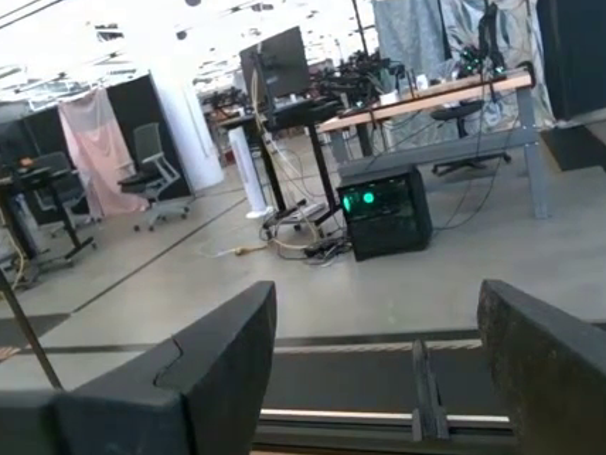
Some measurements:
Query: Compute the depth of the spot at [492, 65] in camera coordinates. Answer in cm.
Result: It's roughly 274.1 cm from the lens.
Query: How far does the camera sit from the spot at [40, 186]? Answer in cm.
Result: Depth: 399.4 cm.
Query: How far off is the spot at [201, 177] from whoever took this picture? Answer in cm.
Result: Close to 524.9 cm.
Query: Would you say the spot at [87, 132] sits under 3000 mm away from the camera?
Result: no
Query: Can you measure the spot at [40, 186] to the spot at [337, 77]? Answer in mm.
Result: roughly 2698 mm
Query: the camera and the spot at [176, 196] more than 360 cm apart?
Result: yes
